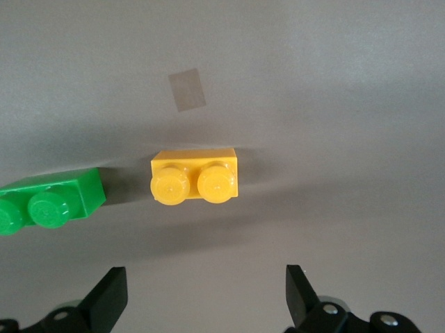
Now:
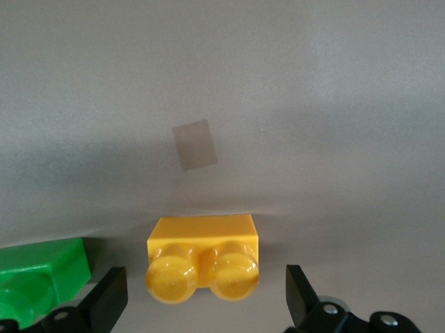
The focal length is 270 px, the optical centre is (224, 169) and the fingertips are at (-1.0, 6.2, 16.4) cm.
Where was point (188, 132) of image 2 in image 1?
[182, 79]
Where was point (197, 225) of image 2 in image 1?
[189, 153]
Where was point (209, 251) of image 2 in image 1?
[199, 170]
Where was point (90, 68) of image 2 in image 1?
[99, 24]
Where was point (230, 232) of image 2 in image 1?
[215, 155]
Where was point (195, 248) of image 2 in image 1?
[188, 167]
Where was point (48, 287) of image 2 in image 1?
[77, 196]
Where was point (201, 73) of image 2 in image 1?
[192, 28]
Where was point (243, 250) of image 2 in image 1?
[224, 166]
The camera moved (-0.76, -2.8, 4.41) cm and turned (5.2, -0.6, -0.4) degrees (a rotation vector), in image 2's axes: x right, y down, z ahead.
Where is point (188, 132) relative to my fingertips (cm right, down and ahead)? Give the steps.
In image 1: (182, 79)
Lens distortion: small
With the camera's turn undone = (182, 79) rotated by (-5.2, 0.6, 0.4) degrees = (186, 105)
Disparity in y = 105 - 132 = -27 px
Pixels from centre = 105 - 169 = -64 px
Depth = (focal length * move down - pixels from centre * move ahead) / disparity = (270 * (-2.8) - (-64) * 4.41) / (-27) = (-756 - (-282.24)) / (-27) = -473.76 / (-27) = 17.5 cm
Right of the camera = (x - centre x) * depth / focal length = (188 - 224) * 17.5 / 270 = -2.3 cm
Down from the camera = (y - centre y) * depth / focal length = (132 - 169) * 17.5 / 270 = -2.4 cm
Offset = (right, down, depth) - fingertips = (-2.3, -2.4, 17.5) - (-1.0, 6.2, 16.4) = (-1.3, -8.6, 1.1) cm
Between the fingers? no
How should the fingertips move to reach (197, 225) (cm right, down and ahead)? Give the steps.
In image 1: (189, 153)
Lens distortion: small
With the camera's turn undone = (189, 153) rotated by (-5.2, 0.6, 0.4) degrees = (192, 177)
Disparity in y = 177 - 225 = -48 px
Pixels from centre = 177 - 169 = 8 px
Depth = (focal length * move down - pixels from centre * move ahead) / disparity = (270 * (-2.8) - 8 * 4.41) / (-48) = (-756 - 35.28) / (-48) = -791.28 / (-48) = 16.5 cm
Right of the camera = (x - centre x) * depth / focal length = (197 - 224) * 16.5 / 270 = -1.6 cm
Down from the camera = (y - centre y) * depth / focal length = (225 - 169) * 16.5 / 270 = 3.4 cm
Offset = (right, down, depth) - fingertips = (-1.6, 3.4, 16.5) - (-1.0, 6.2, 16.4) = (-0.6, -2.8, 0.1) cm
Between the fingers? no
